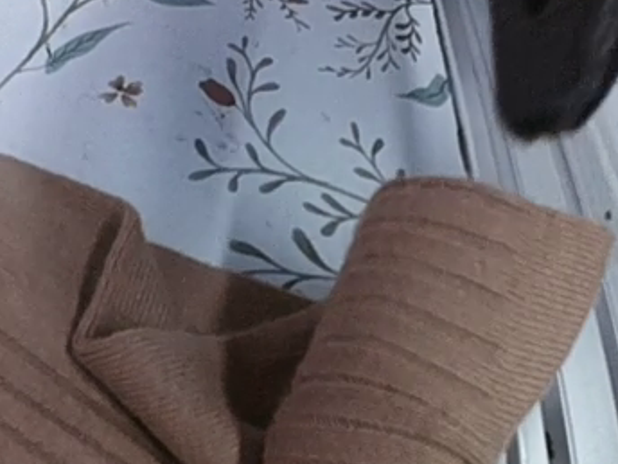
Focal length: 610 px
Please estimate how far the point at <24, 276> lies from the point at <451, 166>. (Unit: m) Format: JSON
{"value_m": 0.125}
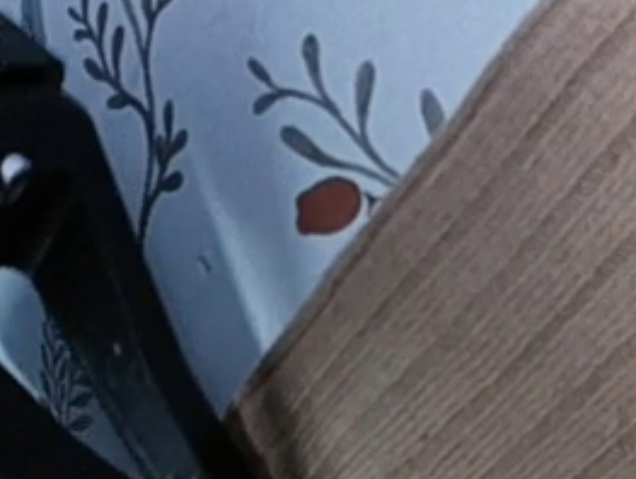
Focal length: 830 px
Please estimate how far the point at <49, 332> lies from the point at <250, 264>. (Unit: m) Format: JSON
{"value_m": 0.052}
